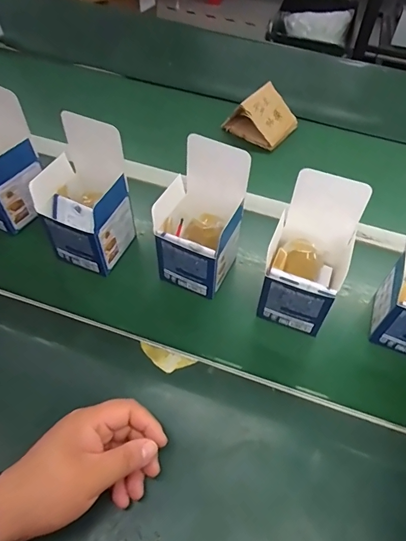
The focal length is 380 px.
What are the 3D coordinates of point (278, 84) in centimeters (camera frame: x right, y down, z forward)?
(25.8, -63.5, 122.7)

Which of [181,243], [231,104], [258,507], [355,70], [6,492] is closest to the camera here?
[6,492]

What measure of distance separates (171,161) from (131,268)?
431 mm

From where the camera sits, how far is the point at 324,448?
40.5 centimetres

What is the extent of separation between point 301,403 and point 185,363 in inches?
5.44

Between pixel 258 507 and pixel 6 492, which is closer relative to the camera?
pixel 6 492

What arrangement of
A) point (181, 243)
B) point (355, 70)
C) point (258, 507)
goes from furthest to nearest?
point (355, 70), point (181, 243), point (258, 507)

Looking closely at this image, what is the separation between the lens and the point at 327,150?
2.341ft

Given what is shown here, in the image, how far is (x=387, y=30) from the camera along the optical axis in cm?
197.2

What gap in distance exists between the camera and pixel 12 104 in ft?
1.630

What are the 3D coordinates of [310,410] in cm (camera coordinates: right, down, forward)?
(12.0, 15.1, 42.7)

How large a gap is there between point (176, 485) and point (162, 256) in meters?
0.248

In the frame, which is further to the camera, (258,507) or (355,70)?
(355,70)

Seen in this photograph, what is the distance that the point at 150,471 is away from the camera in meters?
0.370

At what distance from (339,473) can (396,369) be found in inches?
7.33

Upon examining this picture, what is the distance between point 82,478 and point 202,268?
236 millimetres

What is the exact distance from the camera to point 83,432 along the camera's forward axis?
0.344 meters

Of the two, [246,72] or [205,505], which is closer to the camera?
[205,505]

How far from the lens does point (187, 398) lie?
1.449 feet

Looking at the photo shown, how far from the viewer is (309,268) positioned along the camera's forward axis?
1.481 ft

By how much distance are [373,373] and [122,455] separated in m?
0.339

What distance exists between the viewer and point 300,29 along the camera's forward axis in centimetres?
229.8

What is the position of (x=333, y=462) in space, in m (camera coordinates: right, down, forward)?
(0.134, 0.193, 0.398)
